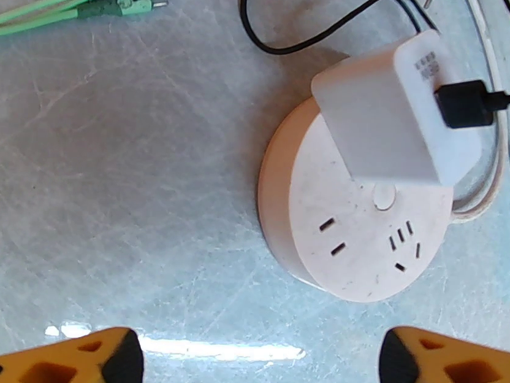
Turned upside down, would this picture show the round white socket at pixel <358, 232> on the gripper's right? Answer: no
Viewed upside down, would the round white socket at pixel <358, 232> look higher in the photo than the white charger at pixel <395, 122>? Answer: yes
